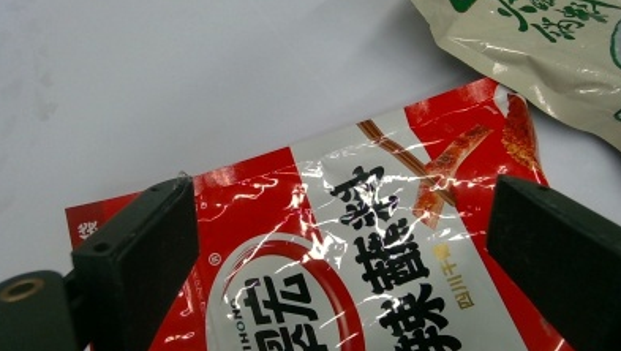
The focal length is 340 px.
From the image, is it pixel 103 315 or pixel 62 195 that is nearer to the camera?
pixel 103 315

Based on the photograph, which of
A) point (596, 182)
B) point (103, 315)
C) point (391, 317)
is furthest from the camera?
point (596, 182)

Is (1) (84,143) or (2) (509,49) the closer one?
(2) (509,49)

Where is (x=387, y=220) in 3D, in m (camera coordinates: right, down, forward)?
(0.034, 0.020, 0.151)

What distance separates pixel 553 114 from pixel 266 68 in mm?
147

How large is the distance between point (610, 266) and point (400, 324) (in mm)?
90

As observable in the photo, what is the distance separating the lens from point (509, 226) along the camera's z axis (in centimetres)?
8.6

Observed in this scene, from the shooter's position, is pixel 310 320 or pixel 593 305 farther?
pixel 310 320

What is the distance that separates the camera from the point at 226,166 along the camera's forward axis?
0.164 meters

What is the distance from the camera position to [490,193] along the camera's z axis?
0.460 ft

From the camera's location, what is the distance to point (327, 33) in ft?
0.658

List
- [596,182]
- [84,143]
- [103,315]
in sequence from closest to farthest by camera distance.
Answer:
[103,315] → [596,182] → [84,143]

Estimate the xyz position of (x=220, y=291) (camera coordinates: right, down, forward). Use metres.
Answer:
(-0.039, 0.050, 0.147)

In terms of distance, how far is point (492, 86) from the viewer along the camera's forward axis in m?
0.163

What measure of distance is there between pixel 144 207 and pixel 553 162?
17.9 centimetres

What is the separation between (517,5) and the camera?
184 millimetres

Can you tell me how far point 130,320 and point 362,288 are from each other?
100 mm

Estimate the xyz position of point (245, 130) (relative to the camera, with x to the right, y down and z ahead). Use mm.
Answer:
(-35, -24, 182)

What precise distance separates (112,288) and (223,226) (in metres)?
0.095

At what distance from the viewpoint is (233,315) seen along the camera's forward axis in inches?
5.67

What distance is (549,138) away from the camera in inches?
6.68

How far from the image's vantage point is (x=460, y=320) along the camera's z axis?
134 mm

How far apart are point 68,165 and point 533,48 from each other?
9.62 inches
